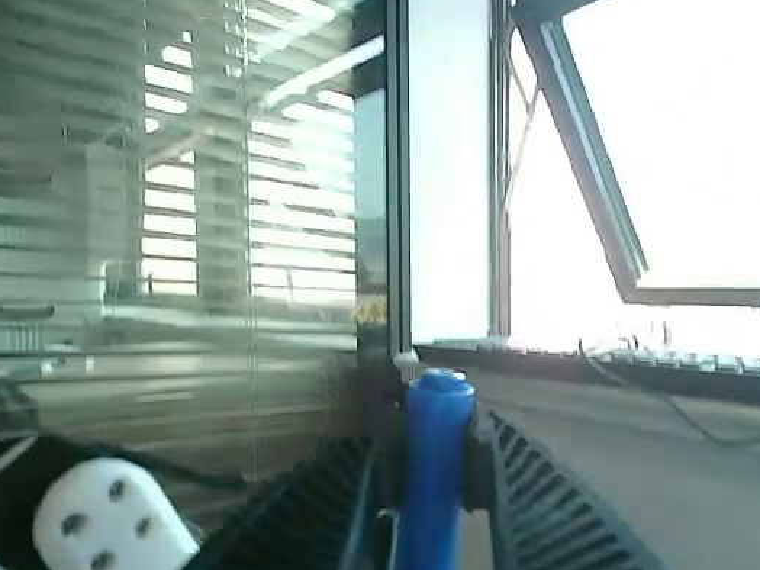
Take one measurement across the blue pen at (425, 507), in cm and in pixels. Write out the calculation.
Actual span ≈ 1.2 cm
Edge pixels: (401, 505), (460, 510)
Span in the image = sqrt((460 - 401)^2 + (510 - 505)^2) = 59 px
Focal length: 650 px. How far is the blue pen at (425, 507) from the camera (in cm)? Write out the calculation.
Depth = focal length * actual span / span in the image = 650 * 1.2 / 59 = 13.2 cm
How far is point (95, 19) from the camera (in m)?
0.64
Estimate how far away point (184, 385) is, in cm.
69.0
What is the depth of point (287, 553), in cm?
8.7
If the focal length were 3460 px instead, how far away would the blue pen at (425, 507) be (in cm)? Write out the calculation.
Depth = focal length * actual span / span in the image = 3460 * 1.2 / 59 = 70.4 cm
